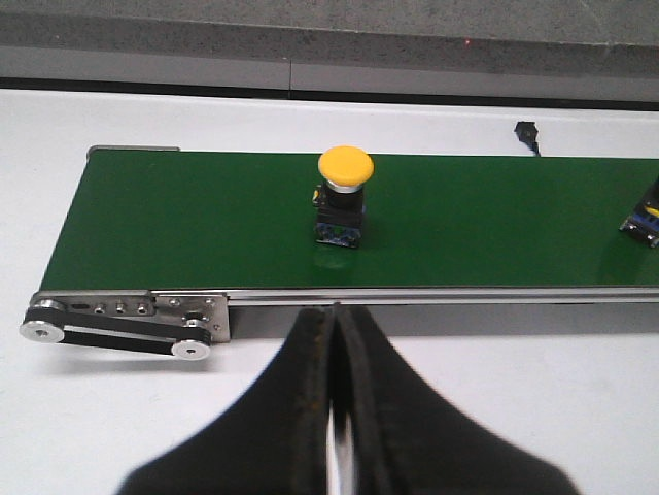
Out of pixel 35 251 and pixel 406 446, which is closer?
pixel 406 446

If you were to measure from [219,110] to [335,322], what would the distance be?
53.5cm

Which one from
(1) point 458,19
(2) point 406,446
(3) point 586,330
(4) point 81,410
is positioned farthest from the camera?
(1) point 458,19

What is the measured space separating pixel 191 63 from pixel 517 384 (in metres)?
0.481

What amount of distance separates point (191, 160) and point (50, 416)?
221 mm

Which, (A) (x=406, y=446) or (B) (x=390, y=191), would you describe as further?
(B) (x=390, y=191)

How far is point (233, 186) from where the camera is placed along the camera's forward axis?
425 millimetres

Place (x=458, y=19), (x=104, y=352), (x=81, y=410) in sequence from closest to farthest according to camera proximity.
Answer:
(x=81, y=410) < (x=104, y=352) < (x=458, y=19)

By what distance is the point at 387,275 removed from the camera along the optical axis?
0.375m

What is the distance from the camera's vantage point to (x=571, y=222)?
426 mm

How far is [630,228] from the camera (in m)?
0.418

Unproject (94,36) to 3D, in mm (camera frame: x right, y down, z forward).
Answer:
(-259, -206, 559)

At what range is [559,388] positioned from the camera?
1.321 feet

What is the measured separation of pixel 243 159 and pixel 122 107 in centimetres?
23.4

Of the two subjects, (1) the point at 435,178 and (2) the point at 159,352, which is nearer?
(2) the point at 159,352

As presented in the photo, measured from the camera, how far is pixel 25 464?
0.337m

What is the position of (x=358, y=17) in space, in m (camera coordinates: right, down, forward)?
(0.033, -0.237, 0.580)

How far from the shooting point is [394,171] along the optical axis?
451 millimetres

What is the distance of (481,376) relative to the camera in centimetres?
40.4

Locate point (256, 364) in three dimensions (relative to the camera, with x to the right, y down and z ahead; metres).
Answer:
(-0.058, 0.109, 0.397)

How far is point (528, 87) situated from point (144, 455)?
581mm

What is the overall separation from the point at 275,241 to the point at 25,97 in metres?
0.404

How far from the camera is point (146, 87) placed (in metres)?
0.617
